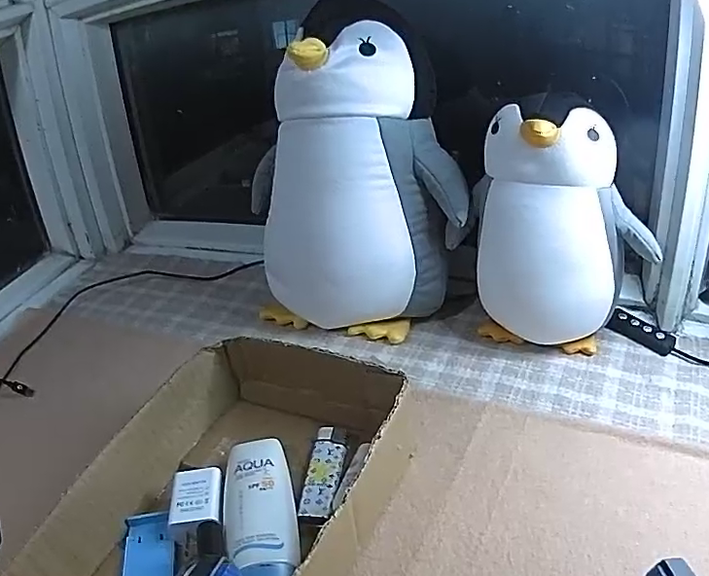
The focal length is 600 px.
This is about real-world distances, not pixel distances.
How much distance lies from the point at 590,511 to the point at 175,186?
65.5 cm

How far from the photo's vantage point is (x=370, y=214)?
498 mm

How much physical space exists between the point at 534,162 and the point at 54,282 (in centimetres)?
63.4

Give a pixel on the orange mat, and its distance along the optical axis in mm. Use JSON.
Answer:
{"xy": [633, 556], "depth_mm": 309}

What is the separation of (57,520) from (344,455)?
20.2cm

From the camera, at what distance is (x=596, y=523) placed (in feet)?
1.102

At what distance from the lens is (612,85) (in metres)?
0.477

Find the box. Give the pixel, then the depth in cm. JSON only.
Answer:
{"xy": [79, 517], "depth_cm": 34.0}

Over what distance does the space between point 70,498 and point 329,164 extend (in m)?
0.319

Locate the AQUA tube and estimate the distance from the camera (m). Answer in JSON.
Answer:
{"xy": [261, 502], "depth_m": 0.346}

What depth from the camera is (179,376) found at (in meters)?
0.428

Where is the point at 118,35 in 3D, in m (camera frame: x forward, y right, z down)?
(0.694, -0.311, -0.337)

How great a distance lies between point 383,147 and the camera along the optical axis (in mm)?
484

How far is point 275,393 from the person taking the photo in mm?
463

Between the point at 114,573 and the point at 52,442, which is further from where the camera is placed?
the point at 52,442

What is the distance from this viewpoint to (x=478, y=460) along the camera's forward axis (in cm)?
39.8

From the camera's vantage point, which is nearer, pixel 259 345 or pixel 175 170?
pixel 259 345

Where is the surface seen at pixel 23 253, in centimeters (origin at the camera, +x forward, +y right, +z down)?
(74.8, -46.0, -6.7)

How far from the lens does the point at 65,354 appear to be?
597 millimetres

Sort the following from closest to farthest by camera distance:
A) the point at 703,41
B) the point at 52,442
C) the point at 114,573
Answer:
the point at 114,573 < the point at 703,41 < the point at 52,442
